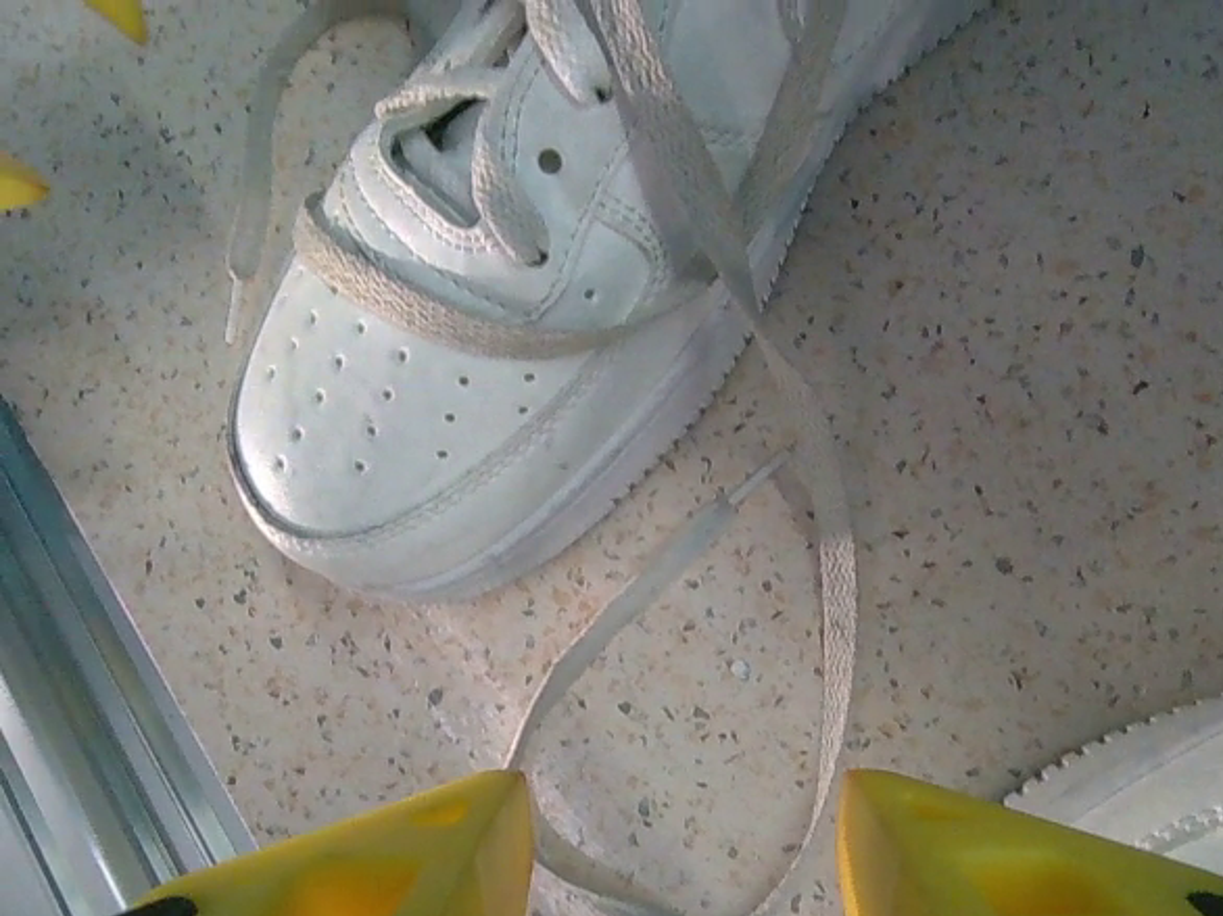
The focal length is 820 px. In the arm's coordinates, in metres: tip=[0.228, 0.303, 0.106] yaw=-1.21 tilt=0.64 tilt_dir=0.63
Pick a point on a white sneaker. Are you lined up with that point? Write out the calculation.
White sneaker: at (497, 332)
Going straight down, the gripper lands at: (762, 725)
Offset right in the picture ~ -0.037 m
Offset up in the picture ~ 0.072 m
Picture right, in the arm's axes = (cos(yaw), sin(yaw)) = (cos(-1.21), sin(-1.21)) = (0.353, -0.936)
Picture up, in the arm's axes = (-sin(yaw), cos(yaw)) = (0.936, 0.353)
Move = offset right * picture right + offset up * picture up = -0.037 * (0.353, -0.936) + 0.072 * (0.936, 0.353) = (0.054, 0.060) m
Goal = tip + move = (0.228, 0.303) + (0.054, 0.060) = (0.282, 0.363) m
Length of the move = sqrt(0.054**2 + 0.060**2) = 0.081 m
Lined up (within 0.02 m)? 0.081 >= 0.02, so no
